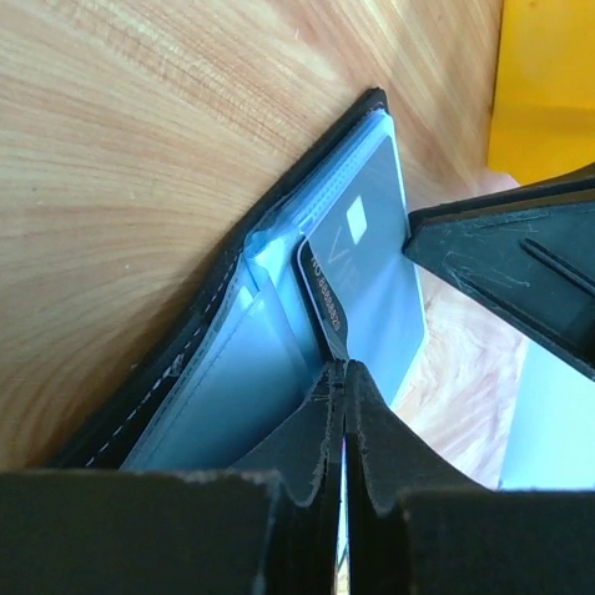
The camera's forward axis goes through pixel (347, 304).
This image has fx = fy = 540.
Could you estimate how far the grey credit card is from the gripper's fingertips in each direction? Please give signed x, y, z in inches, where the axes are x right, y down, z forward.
0.1, -1.1, -0.1
